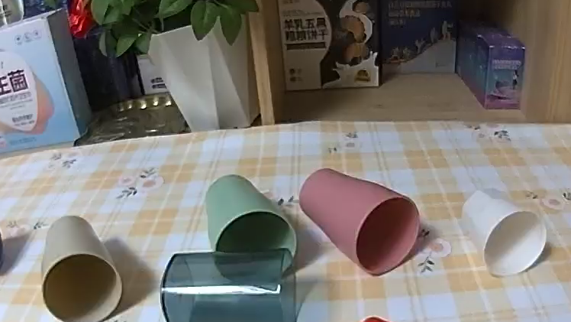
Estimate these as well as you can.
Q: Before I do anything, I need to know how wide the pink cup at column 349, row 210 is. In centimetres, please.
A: Just about 6.4 centimetres.
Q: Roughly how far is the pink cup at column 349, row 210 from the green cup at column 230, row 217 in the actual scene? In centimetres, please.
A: The distance is about 9.7 centimetres.
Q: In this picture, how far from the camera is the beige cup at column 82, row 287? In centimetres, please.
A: Estimated at 39.7 centimetres.
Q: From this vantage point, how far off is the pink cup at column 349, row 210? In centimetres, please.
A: Maybe 38.9 centimetres.
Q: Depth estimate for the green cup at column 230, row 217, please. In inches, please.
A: Maybe 14.8 inches.
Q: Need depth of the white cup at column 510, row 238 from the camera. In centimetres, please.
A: 40.3 centimetres.
